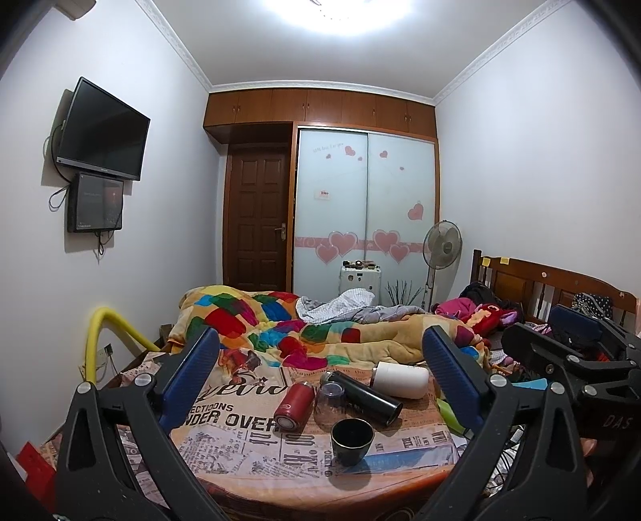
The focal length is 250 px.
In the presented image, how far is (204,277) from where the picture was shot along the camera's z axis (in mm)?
2631

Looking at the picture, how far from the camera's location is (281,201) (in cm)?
294.8

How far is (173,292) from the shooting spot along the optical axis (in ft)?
6.225

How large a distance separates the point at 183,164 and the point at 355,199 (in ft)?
5.601

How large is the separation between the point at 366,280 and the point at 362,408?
1688mm

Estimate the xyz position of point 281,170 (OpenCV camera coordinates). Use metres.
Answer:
(-0.488, -1.093, 2.900)

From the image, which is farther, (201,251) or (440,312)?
(201,251)

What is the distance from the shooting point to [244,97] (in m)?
2.152

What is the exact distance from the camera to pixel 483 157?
5.057 feet

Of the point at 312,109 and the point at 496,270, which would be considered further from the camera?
the point at 312,109

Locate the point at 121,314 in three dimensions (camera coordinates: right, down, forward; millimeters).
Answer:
(-1261, 353, 1144)

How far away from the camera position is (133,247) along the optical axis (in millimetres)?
1308

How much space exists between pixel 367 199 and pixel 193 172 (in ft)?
5.892

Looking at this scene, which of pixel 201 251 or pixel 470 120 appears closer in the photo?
pixel 470 120

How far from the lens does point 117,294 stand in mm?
1133

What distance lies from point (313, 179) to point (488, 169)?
1622 mm

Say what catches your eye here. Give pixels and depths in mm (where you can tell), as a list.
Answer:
- clear glass (331, 400)
- yellow pipe (109, 316)
- colourful quilt (280, 320): 1226 mm
- small table (248, 453): 347 mm
- fan (442, 244): 1907 mm
- red flask (293, 406): 435 mm

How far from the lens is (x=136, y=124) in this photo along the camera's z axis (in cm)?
104.1
